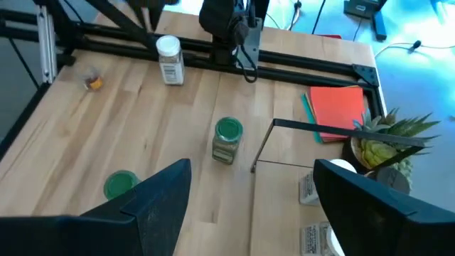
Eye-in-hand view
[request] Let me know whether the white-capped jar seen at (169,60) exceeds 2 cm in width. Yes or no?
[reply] Yes
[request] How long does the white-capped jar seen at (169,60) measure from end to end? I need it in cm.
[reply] About 10.7 cm
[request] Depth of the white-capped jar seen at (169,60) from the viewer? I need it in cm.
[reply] About 45.6 cm
